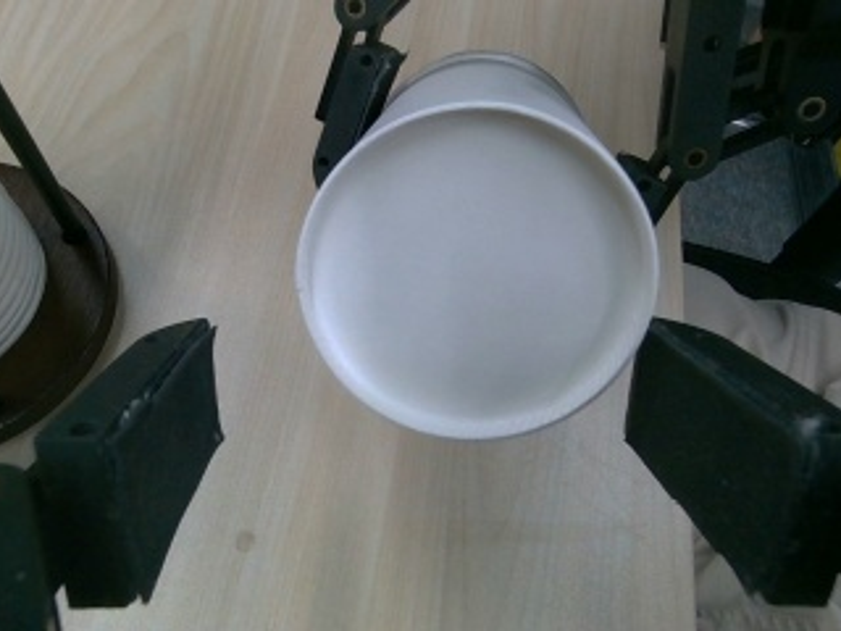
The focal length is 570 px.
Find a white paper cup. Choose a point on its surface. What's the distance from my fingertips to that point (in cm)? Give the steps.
Where the fingertips would meet: at (417, 353), depth ≈ 11.4 cm
White paper cup: at (477, 269), depth ≈ 9.4 cm
Ahead = object depth - fingertip depth = 9.4 - 11.4 = -2.0 cm
Right of the fingertips ≈ 0.8 cm
Down from the fingertips ≈ -1.5 cm
Straight-line distance = √(ahead² + right² + down²) = √((-2.0)² + 0.8² + (-1.5)²) = 2.6 cm
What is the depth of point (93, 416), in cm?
6.7
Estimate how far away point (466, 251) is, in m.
0.093
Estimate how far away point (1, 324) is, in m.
0.174
